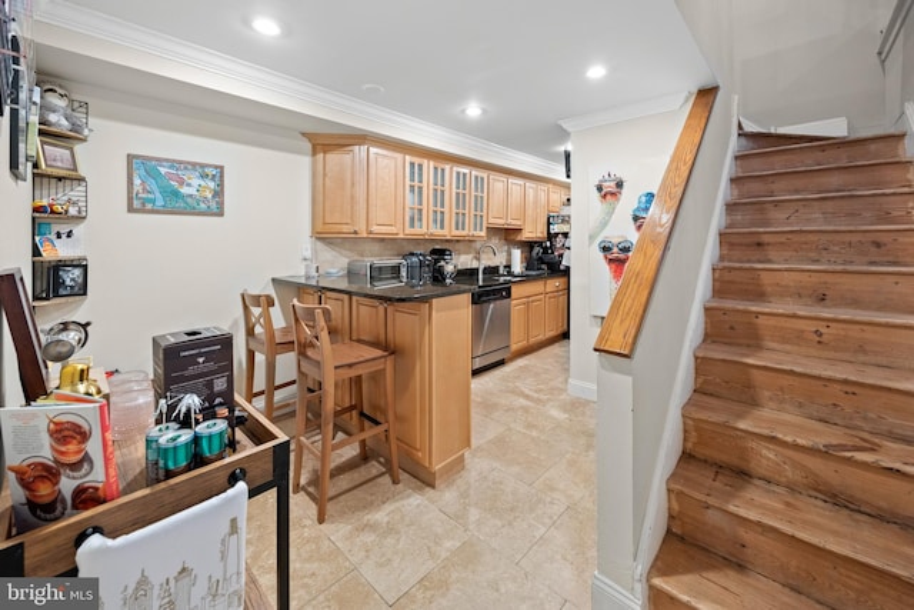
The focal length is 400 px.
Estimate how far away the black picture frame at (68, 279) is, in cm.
228.1
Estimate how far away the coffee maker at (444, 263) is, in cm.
410.2
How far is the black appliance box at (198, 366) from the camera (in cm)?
88.9
